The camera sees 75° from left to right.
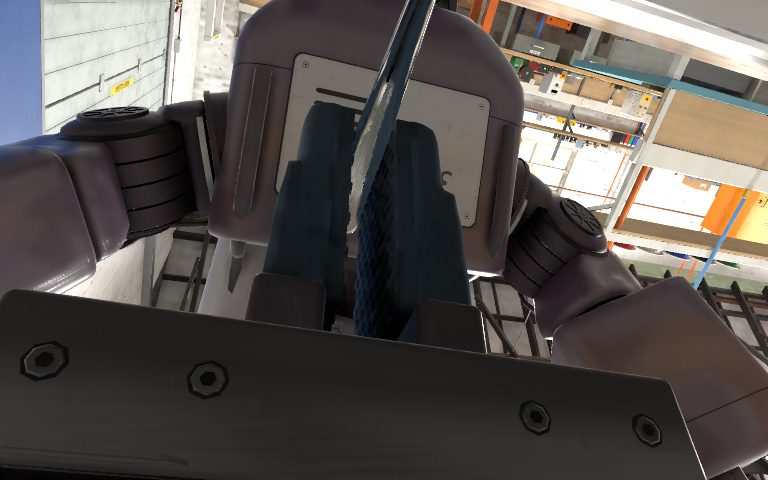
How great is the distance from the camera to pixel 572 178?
8.350 m

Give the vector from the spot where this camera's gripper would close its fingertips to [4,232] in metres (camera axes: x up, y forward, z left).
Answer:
(-0.013, 0.184, 0.230)

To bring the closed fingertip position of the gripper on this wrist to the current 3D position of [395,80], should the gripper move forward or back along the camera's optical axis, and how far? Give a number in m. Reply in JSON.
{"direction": "back", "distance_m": 0.030}

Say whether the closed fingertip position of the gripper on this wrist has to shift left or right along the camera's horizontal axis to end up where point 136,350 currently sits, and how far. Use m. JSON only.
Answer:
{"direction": "left", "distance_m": 0.023}

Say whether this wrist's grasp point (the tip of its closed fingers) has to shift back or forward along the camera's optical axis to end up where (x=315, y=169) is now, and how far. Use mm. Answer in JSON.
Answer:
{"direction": "back", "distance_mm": 32}

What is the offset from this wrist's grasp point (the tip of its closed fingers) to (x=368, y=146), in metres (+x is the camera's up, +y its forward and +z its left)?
(0.004, -0.012, -0.003)

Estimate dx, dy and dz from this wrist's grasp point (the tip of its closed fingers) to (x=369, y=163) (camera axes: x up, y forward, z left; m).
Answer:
(0.001, -0.007, -0.003)

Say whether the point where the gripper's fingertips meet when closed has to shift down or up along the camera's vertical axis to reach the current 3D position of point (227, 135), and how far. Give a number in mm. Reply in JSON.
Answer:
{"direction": "up", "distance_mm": 78}

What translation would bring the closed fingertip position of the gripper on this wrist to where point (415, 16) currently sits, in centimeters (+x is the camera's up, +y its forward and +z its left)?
(2.1, -4.2, -1.2)

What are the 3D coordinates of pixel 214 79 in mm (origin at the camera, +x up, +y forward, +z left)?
(2148, 6734, 2269)

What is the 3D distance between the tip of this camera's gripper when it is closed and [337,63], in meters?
0.374

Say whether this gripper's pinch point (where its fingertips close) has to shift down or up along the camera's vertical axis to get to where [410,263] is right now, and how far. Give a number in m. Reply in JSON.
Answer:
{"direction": "down", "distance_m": 0.022}

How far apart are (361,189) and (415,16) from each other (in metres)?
0.052

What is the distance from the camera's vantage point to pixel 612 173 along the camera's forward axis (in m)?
8.446

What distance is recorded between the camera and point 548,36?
7.283 metres

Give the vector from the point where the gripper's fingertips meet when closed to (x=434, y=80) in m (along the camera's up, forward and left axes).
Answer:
(0.141, 0.369, -0.057)

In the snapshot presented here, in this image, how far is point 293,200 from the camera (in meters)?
0.091

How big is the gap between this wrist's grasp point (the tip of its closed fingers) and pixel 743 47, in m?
0.189
